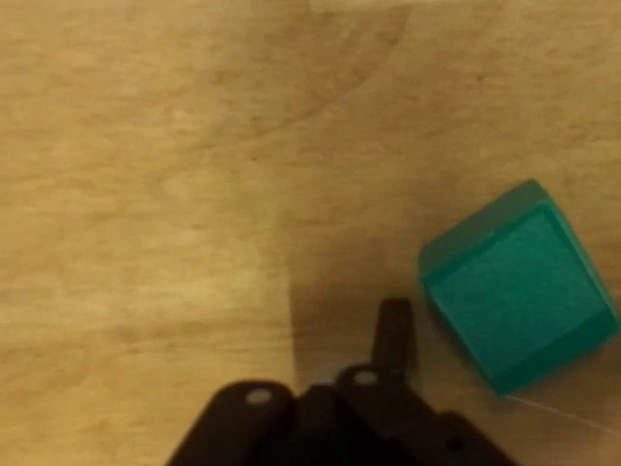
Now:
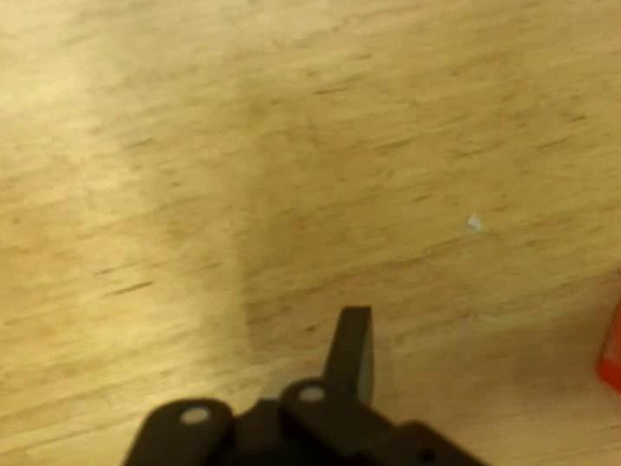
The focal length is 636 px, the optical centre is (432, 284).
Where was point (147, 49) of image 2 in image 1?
out of view
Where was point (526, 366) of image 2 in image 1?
out of view
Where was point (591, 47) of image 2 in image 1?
out of view
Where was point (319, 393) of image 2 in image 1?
on the gripper
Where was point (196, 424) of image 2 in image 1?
on the gripper
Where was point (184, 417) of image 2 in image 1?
on the gripper
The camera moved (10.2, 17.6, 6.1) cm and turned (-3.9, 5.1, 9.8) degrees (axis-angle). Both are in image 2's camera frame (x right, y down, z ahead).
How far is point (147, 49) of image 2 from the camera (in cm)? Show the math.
In image 1: out of view, so can't triangulate
Depth by eye ≈ 14.9 cm
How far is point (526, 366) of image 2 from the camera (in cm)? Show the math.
In image 1: out of view, so can't triangulate
Depth by eye ≈ 19.1 cm
